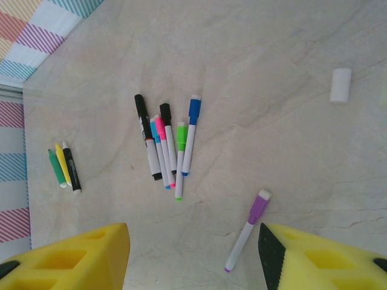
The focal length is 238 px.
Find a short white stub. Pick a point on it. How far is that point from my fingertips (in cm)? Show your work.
Where the fingertips would meet: at (194, 235), depth ≈ 9.3 cm
Short white stub: at (341, 84), depth ≈ 22.7 cm
Ahead = object depth - fingertip depth = 22.7 - 9.3 = 13.4 cm
Right of the fingertips ≈ 14.4 cm
Down from the fingertips ≈ -9.4 cm
Total distance = √(ahead² + right² + down²) = √(13.4² + 14.4² + (-9.4)²) = 21.8 cm
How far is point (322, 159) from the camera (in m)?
0.238
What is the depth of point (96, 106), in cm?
49.1
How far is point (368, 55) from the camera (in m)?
0.217
